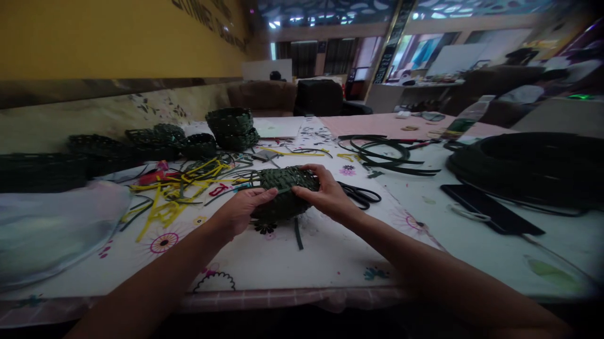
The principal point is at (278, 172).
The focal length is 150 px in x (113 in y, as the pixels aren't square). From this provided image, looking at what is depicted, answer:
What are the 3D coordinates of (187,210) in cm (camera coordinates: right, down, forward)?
(-23.9, 13.1, 38.5)

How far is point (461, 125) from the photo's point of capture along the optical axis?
2.007 ft

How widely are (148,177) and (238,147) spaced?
1.168 feet

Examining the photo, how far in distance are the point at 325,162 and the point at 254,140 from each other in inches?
13.43

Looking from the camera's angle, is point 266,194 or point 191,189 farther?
point 191,189

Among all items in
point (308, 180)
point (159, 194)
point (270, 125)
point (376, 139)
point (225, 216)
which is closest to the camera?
point (225, 216)

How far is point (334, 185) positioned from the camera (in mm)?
246

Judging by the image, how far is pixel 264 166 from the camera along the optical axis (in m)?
0.551

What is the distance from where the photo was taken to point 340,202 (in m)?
0.224

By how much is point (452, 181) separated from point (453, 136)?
0.418 m

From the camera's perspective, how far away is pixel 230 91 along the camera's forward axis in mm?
1416

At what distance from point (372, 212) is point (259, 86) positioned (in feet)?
5.624

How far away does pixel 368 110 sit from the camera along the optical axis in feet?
4.895

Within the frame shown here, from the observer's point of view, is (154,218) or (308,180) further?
(154,218)

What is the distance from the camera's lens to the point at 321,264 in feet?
0.843

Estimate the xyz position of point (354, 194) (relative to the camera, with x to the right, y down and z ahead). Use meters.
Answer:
(0.199, 0.077, 0.389)

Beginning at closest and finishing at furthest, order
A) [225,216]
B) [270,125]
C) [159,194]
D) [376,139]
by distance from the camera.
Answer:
1. [225,216]
2. [159,194]
3. [376,139]
4. [270,125]

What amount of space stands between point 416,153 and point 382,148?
4.73 inches

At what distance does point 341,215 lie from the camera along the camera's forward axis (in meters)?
0.220

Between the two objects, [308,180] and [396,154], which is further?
[396,154]

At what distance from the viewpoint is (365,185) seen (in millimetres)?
427

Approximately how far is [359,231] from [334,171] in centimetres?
31.1

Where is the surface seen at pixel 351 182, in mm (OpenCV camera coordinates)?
(215, 39, 439)
